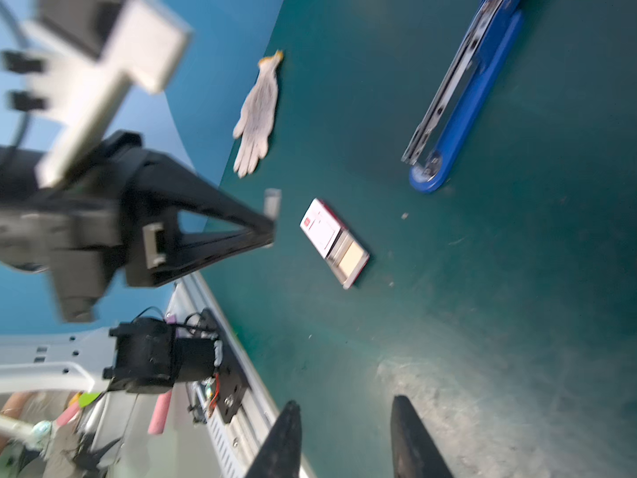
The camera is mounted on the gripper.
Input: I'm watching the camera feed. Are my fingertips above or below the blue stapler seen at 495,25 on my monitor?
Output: Below
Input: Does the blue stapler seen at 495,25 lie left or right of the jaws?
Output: Right
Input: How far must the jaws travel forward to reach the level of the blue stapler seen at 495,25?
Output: 8.8 inches
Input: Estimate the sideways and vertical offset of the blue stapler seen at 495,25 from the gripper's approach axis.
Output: Right by 5.0 inches and up by 5.0 inches
